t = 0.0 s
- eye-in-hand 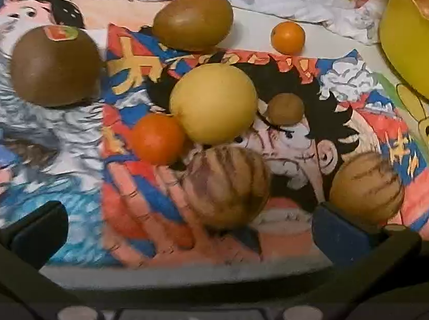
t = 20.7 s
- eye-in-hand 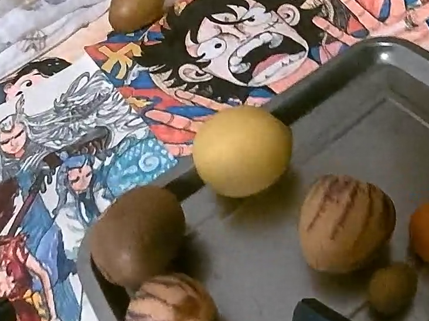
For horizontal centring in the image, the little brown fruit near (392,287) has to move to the left.
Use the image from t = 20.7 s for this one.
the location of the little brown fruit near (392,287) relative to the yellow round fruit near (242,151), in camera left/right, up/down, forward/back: 67 millimeters right, 71 millimeters down and 59 millimeters back
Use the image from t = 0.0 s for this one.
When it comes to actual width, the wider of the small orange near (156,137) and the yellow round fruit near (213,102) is the yellow round fruit.
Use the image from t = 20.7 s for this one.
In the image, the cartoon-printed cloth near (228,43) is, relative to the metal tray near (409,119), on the left.
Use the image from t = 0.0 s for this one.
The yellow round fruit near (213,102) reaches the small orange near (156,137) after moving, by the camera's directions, 36 millimeters left, 22 millimeters down and 5 millimeters back.
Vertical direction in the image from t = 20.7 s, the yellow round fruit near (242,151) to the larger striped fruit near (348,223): down.
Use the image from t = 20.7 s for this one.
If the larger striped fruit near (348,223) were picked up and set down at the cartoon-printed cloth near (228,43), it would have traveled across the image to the left.
